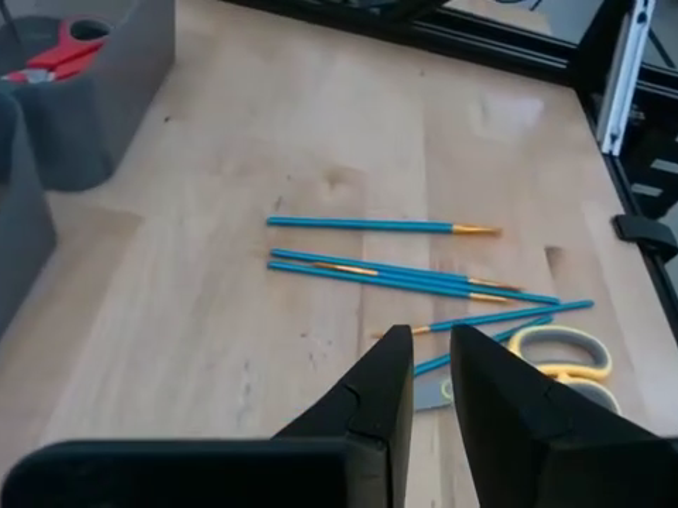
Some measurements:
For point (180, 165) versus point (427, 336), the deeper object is point (180, 165).
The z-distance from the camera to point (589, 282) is 32.1 cm.
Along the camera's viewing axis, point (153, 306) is 26.1 cm out.
